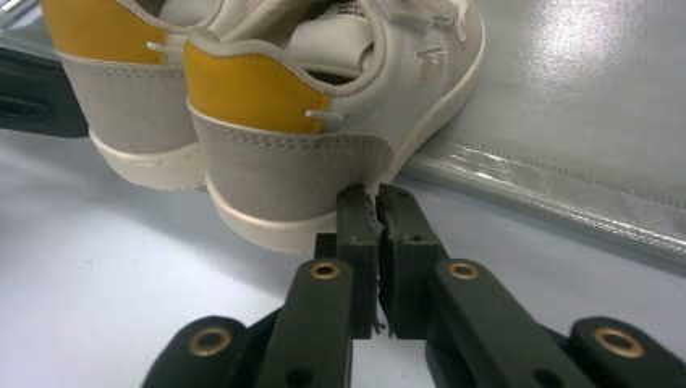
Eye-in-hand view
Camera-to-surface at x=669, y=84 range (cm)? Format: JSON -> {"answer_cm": 16.2}
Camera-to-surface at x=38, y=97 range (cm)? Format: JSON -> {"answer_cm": 13.2}
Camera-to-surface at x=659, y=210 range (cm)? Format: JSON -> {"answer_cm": 13.4}
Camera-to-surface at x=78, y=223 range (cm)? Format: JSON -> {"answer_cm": 16.5}
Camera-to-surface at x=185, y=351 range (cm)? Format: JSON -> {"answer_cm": 5.2}
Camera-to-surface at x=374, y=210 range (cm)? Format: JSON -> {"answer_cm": 9.5}
